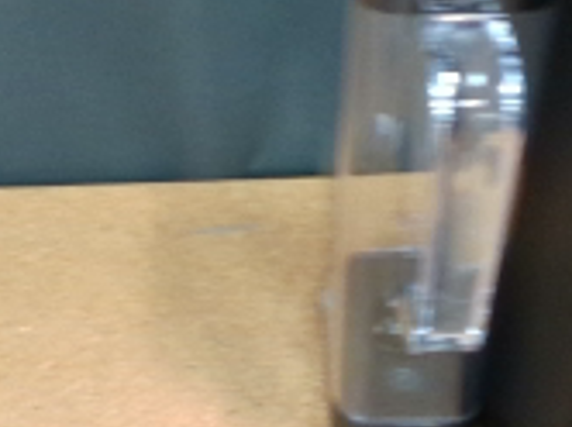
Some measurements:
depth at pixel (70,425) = 56.0 centimeters
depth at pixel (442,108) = 33.3 centimeters
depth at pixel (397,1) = 34.5 centimeters
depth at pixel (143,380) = 58.0 centimeters
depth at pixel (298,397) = 57.3 centimeters
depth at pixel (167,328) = 60.4 centimeters
